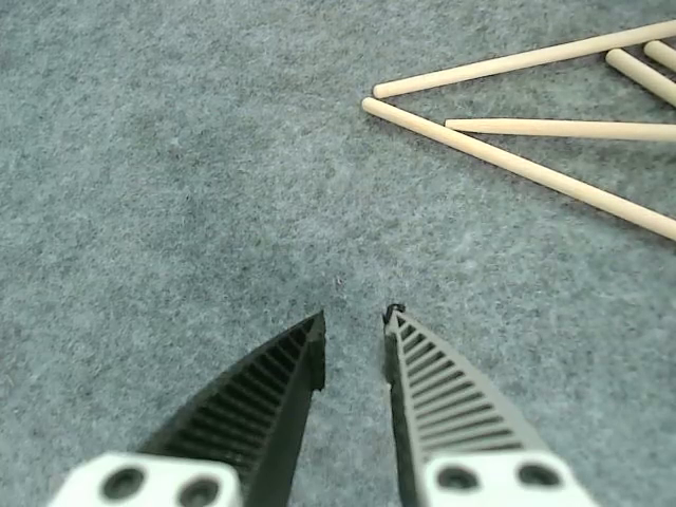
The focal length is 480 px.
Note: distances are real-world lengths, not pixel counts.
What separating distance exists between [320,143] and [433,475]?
14.6 centimetres

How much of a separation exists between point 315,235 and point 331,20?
0.100m

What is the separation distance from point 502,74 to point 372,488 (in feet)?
0.513

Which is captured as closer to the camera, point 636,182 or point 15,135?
point 636,182

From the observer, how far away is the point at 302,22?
0.705ft

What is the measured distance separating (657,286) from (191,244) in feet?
0.546

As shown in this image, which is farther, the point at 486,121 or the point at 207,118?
the point at 207,118

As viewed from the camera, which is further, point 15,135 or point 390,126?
point 15,135

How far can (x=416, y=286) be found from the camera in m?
0.168

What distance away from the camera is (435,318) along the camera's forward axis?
6.42 inches

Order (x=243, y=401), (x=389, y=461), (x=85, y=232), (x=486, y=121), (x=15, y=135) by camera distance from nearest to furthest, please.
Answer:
(x=243, y=401), (x=389, y=461), (x=486, y=121), (x=85, y=232), (x=15, y=135)

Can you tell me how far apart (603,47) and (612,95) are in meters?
0.019

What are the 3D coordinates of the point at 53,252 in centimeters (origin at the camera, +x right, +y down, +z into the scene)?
(-12.3, 0.0, 20.8)

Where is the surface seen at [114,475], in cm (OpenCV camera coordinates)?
(-3.5, 3.5, 7.4)

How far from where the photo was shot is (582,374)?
0.487 ft

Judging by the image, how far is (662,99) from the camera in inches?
6.62

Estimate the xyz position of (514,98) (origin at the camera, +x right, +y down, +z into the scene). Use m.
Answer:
(0.067, -0.058, 0.180)

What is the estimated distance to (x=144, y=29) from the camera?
0.775 ft

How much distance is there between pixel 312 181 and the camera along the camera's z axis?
0.623 feet

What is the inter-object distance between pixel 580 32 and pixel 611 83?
2.5 cm

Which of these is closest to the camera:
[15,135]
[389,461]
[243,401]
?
[243,401]

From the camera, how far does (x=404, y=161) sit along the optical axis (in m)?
0.183

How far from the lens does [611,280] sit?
15.4cm
